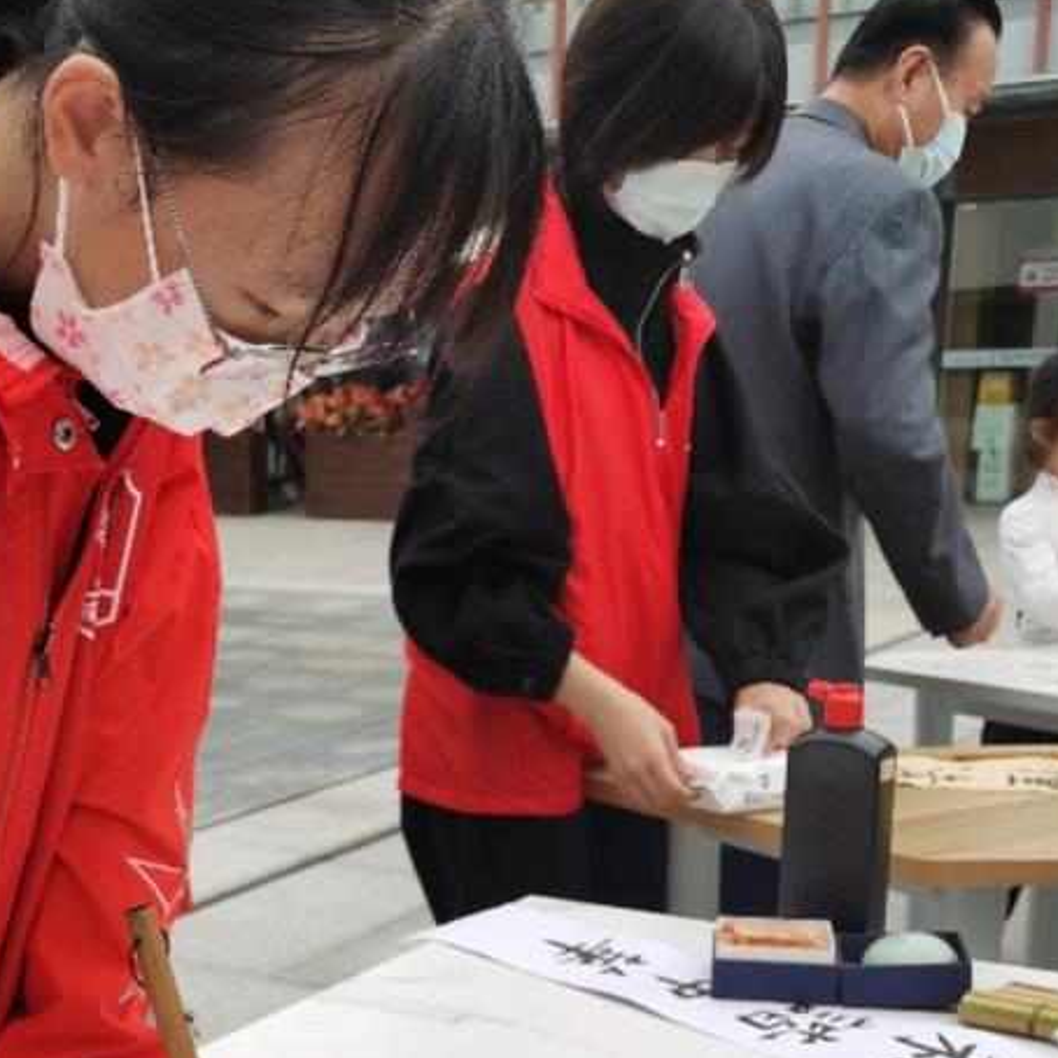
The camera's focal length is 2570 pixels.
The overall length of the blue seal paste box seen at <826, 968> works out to 0.15 metres.
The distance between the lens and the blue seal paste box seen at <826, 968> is 1.53 metres.
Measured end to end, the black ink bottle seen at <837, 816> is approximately 0.15 metres.
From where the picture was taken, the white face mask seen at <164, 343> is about 1.13 metres away.
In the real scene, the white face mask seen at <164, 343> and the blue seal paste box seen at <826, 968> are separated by 0.63 metres, point to point.
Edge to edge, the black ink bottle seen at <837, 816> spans 0.07 metres.
